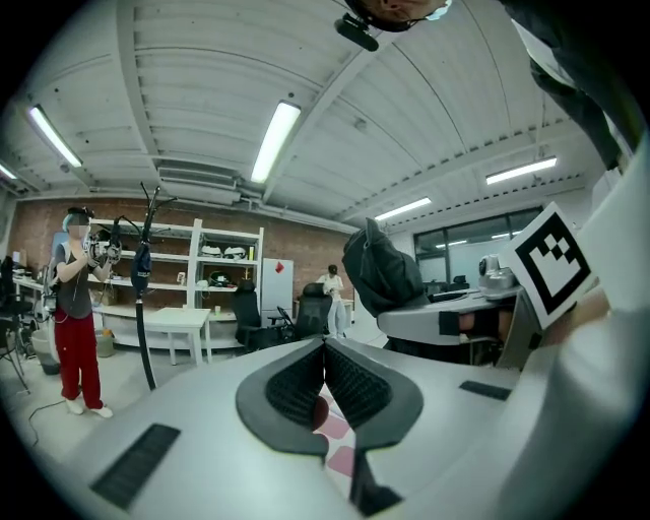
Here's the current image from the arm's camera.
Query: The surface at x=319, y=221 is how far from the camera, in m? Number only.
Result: 3.434
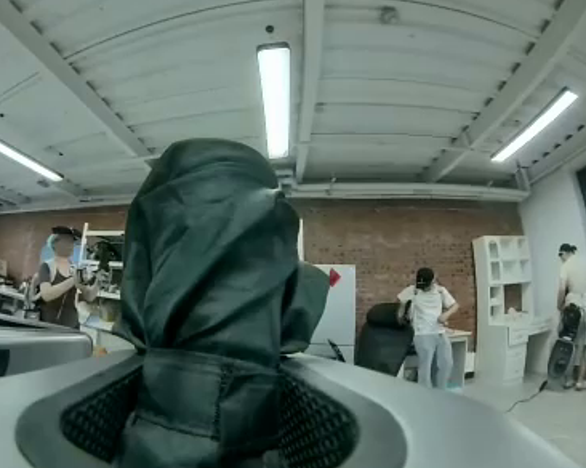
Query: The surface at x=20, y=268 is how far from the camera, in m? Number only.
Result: 2.825
